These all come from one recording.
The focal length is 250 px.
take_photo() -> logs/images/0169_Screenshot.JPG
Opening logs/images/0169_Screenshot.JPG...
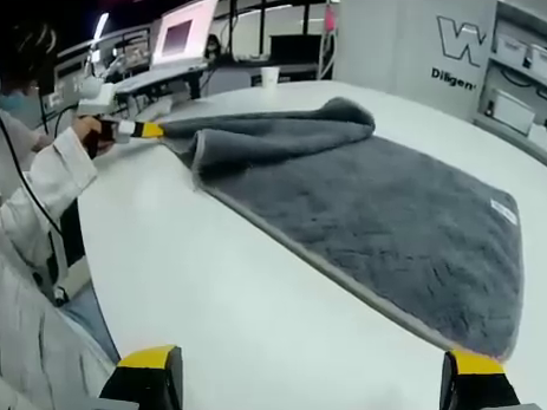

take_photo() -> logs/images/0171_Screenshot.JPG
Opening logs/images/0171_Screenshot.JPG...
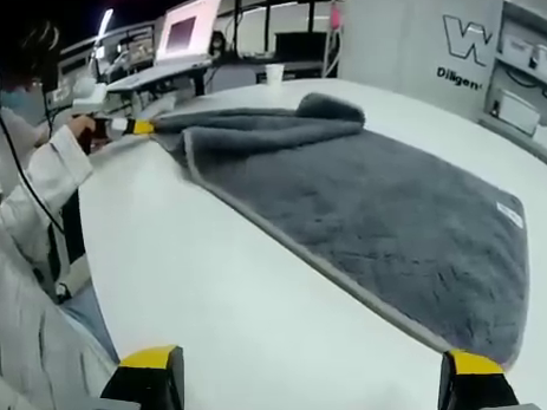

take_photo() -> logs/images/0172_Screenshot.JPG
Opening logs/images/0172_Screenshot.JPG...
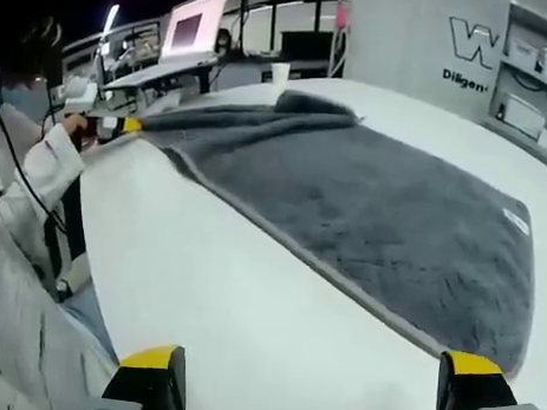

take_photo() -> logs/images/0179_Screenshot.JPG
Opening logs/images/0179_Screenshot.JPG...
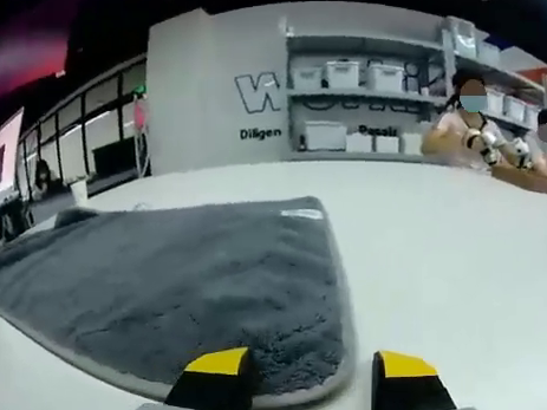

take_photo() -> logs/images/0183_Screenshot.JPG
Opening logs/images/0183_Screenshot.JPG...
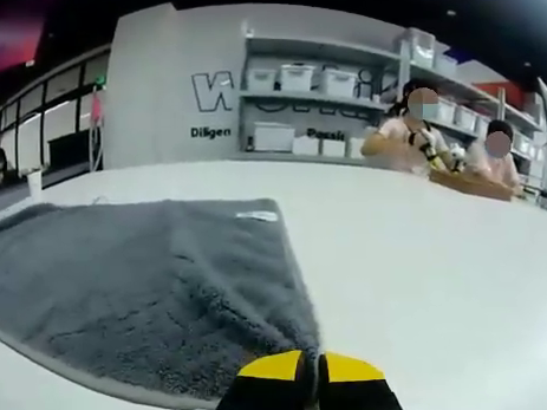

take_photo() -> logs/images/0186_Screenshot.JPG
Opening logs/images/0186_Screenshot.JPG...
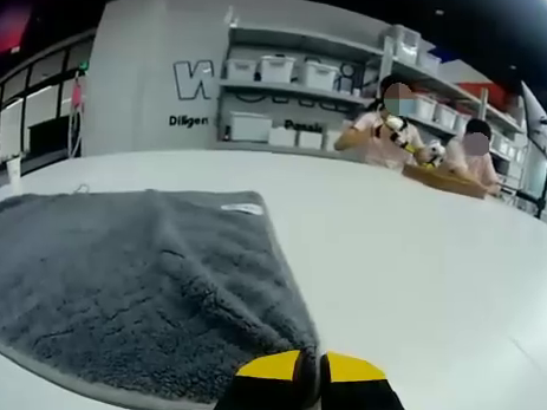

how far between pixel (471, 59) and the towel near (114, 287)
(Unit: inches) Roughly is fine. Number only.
179
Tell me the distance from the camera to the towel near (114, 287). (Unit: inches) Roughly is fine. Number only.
6
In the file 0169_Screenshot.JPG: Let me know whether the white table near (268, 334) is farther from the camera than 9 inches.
No
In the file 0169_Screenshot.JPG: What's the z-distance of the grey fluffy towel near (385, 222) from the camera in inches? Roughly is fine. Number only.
9
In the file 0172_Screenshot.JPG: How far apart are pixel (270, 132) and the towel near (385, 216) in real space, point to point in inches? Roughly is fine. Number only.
10
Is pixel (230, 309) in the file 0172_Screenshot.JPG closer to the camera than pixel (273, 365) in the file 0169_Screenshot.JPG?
No
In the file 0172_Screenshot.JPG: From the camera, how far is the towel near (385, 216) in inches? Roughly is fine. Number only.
9
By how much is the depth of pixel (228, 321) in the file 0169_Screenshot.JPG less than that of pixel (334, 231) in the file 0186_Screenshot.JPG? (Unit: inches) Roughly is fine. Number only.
5
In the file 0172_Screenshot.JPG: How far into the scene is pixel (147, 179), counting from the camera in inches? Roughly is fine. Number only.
13
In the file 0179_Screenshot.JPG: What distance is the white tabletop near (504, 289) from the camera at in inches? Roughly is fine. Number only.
5
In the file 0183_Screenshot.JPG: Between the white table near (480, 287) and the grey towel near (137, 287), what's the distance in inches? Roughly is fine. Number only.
12
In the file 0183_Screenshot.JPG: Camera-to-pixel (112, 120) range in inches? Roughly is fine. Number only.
96
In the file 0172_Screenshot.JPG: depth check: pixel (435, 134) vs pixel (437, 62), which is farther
pixel (437, 62)
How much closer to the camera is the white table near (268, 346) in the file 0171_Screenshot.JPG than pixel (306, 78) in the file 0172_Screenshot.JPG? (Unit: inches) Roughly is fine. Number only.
97
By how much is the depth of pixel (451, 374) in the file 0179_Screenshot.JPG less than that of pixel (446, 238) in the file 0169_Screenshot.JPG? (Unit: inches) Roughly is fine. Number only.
5
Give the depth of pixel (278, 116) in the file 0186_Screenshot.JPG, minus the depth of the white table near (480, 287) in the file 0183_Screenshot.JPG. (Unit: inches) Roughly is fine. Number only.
99
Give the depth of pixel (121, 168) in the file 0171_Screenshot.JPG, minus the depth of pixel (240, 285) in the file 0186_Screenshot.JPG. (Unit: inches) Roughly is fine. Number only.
8
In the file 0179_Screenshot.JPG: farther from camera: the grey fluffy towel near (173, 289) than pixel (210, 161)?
No
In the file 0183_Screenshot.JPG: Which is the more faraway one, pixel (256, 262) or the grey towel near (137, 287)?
pixel (256, 262)
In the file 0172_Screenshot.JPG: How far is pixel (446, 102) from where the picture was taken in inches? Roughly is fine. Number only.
79
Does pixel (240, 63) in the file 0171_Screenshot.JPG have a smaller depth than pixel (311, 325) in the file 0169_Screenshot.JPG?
No
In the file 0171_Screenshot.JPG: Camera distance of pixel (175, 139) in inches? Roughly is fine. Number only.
17
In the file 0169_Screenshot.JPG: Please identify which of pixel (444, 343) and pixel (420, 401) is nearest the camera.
pixel (420, 401)
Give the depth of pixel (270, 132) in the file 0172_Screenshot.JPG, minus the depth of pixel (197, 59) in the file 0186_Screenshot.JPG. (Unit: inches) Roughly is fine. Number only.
-77
